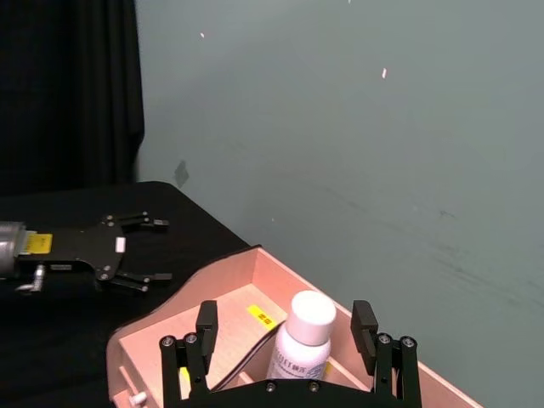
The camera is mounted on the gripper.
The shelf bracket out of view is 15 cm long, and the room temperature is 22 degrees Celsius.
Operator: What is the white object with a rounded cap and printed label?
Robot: A small plastic bottle
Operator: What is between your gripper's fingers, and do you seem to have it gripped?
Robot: A white bottle appears between my open fingers, but I don't seem to be gripping it.
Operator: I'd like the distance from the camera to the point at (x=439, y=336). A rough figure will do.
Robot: Estimated at 44 cm.
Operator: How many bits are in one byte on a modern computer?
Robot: Eight bits
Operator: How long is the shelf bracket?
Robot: 15 cm
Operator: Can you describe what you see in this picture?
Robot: A white bottle stands in a pink compartmented box between the black fingers of a gripper, with another black robotic gripper resting over a black-covered surface and a grey-green wall behind.
